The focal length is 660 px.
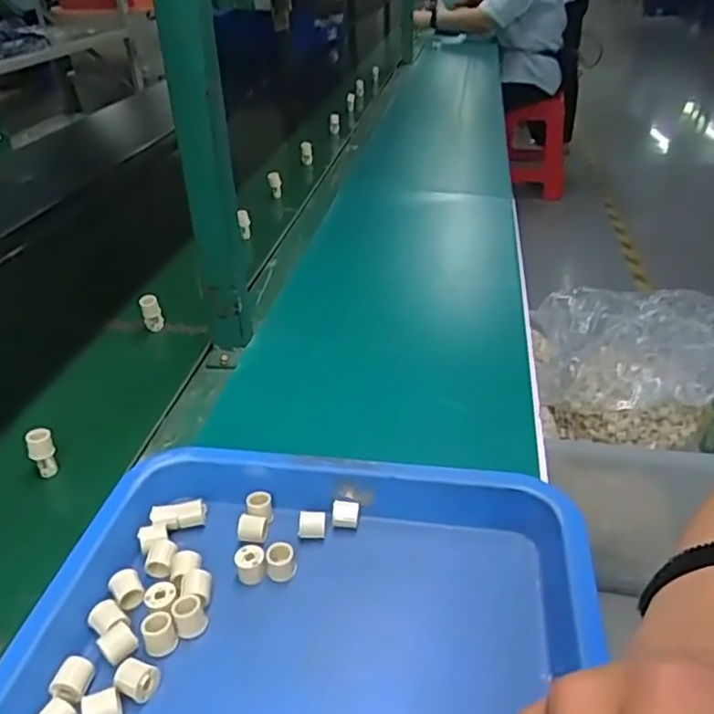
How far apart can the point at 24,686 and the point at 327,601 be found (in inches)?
7.23

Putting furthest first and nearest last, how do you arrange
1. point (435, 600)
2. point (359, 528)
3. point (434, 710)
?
point (359, 528), point (435, 600), point (434, 710)

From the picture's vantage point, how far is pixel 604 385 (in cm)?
130.7

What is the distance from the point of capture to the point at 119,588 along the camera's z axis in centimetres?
44.2

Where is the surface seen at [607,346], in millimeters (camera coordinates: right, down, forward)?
(508, -21, 1331)

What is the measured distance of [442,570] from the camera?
0.47 m

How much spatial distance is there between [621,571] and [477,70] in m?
1.92

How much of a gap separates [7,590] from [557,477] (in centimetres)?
101.0

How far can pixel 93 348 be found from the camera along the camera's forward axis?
0.74m

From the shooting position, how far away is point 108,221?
1903 mm

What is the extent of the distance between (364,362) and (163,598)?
634 mm

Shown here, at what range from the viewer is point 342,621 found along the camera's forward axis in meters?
0.43

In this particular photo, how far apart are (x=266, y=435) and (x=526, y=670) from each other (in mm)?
681

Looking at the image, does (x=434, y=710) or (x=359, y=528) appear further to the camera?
(x=359, y=528)

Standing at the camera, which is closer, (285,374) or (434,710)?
(434,710)

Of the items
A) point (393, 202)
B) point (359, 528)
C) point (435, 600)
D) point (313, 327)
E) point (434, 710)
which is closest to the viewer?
point (434, 710)

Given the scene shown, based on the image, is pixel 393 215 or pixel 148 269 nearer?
pixel 393 215

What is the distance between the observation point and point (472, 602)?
44.5 cm

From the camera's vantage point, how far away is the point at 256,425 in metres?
1.03

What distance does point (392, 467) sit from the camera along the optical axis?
0.50m

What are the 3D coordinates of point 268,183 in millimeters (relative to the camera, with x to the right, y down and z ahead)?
(-158, -310, 1177)

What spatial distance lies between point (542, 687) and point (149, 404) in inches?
18.88

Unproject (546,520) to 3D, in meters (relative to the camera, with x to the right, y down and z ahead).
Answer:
(0.135, 0.116, 0.466)
